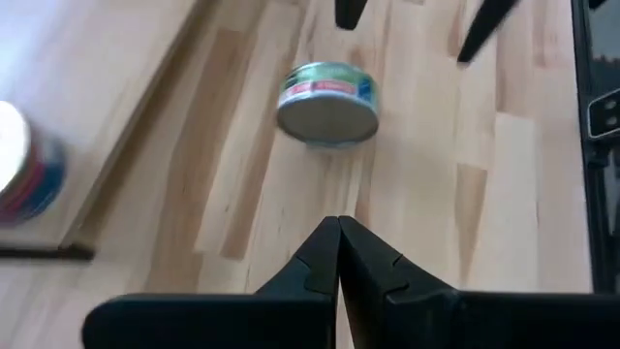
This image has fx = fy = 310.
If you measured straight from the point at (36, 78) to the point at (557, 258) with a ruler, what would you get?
47.8 centimeters
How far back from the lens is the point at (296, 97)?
22.4 centimeters
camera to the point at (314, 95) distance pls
21.9 centimeters
